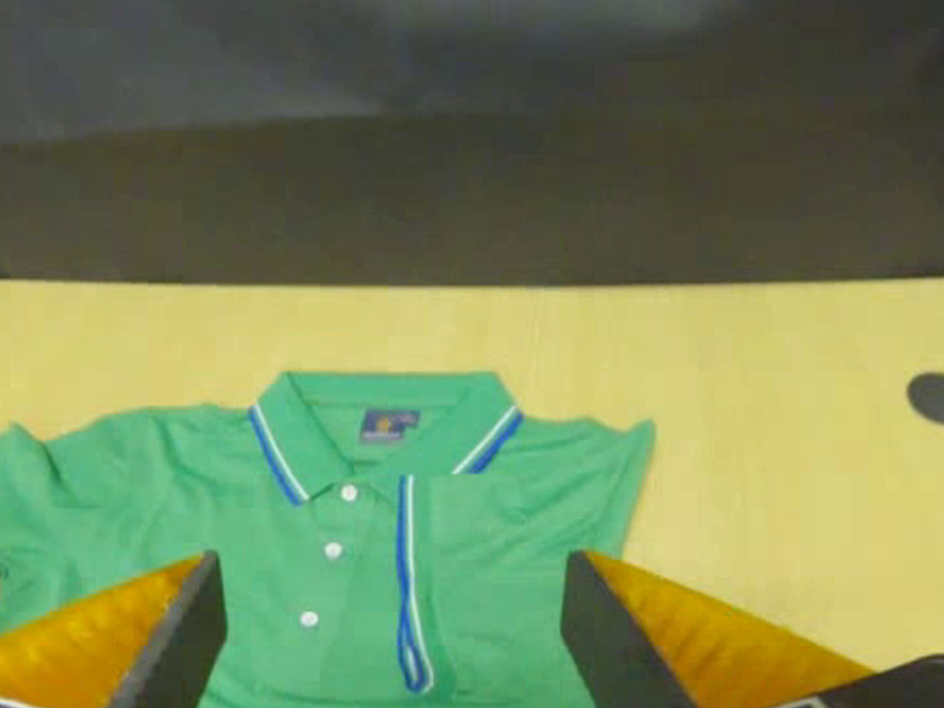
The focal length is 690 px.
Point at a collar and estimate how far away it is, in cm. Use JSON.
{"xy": [449, 447], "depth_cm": 39.1}
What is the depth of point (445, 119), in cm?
44.5
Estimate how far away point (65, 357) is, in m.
0.539
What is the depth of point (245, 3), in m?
0.422
